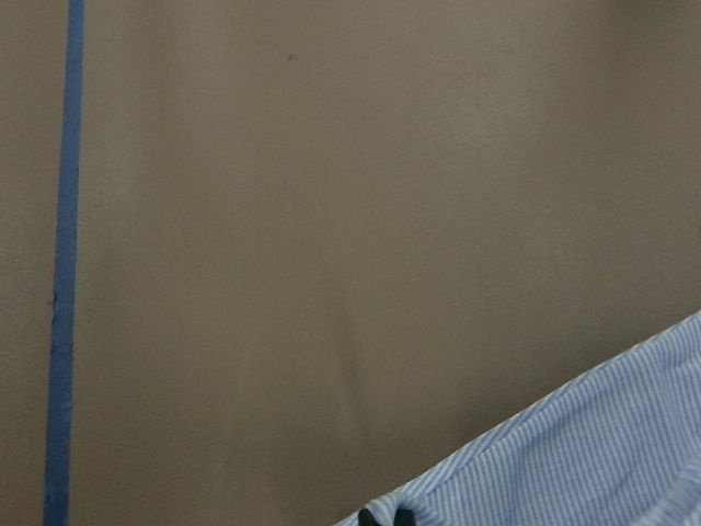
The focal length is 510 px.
1. Based on this photo, what's the distance between the surface at 103,452 and the surface at 638,226?
A) 25.7 cm
B) 38.8 cm
A) 25.7 cm
2. What's the distance to the surface at 589,41 from the camera position?
A) 39.7 cm
B) 28.2 cm
B) 28.2 cm
3. Guess how far the surface at 93,377 is from the lens.
A) 32.3 cm
B) 15.0 cm
C) 22.0 cm
D) 10.3 cm
C) 22.0 cm
4. Depth reading at the surface at 477,357?
A) 12.7 cm
B) 37.9 cm
C) 21.9 cm
C) 21.9 cm
